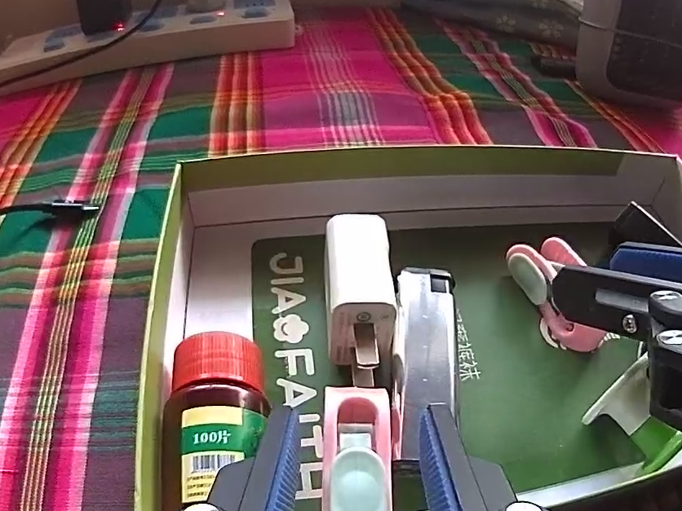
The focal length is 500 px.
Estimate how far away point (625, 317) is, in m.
0.13
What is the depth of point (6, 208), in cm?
19.7
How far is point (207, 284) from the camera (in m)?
0.19
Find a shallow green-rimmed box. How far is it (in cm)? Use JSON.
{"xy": [236, 213], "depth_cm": 20.4}
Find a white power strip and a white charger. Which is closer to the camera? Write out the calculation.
White power strip: at (259, 21), depth ≈ 33.3 cm
White charger: at (358, 275), depth ≈ 15.0 cm
Depths: 15.0 < 33.3
Closer: white charger
